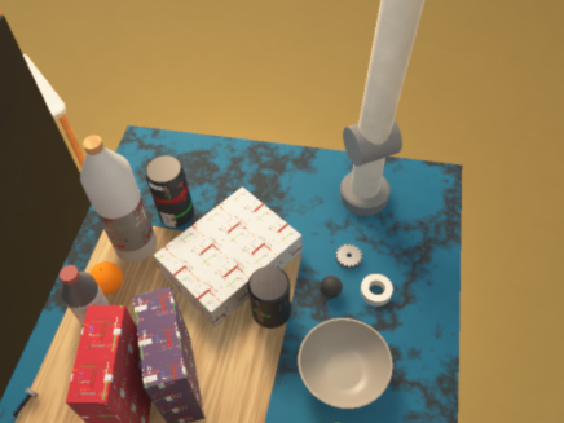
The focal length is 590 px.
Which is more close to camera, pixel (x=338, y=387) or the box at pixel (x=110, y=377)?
The box at pixel (x=110, y=377)

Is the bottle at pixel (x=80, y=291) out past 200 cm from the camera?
No

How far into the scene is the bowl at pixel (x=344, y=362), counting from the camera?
104.7 cm

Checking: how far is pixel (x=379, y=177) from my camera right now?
117.7 cm

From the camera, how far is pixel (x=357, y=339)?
105.5 cm

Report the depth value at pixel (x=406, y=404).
100.6 cm

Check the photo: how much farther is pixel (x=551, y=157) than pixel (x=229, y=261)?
142.1 cm

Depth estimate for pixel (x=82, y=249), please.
120.6 cm

